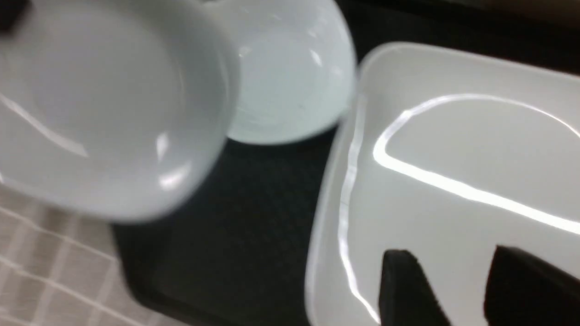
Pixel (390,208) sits 31.7 cm from the camera.
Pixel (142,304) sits 33.7 cm from the camera.
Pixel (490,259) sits 29.9 cm from the camera.
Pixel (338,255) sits 31.6 cm from the camera.
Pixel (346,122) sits 32.6 cm from the camera.
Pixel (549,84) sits 31.2 cm from the camera.
